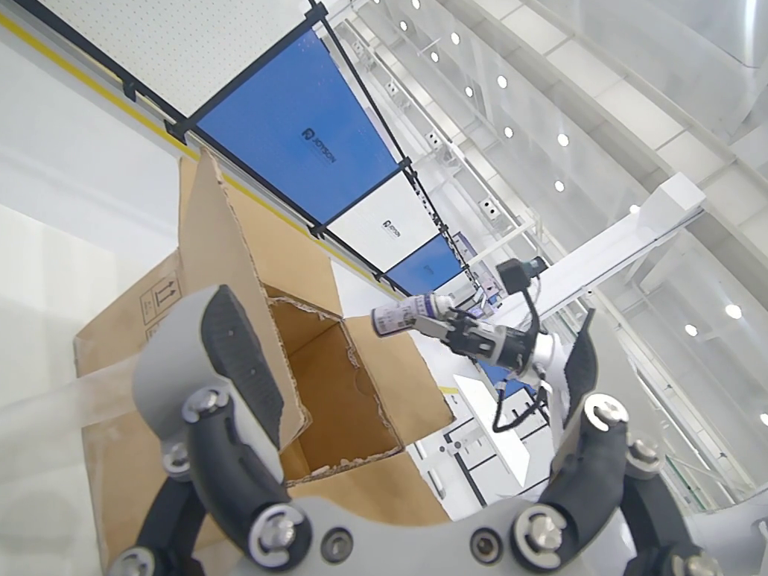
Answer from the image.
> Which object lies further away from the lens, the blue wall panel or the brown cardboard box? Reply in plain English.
The blue wall panel is more distant.
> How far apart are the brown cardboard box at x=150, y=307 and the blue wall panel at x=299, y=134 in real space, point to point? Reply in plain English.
About 2.48 meters.
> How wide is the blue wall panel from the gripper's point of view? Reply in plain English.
Something like 0.93 meters.
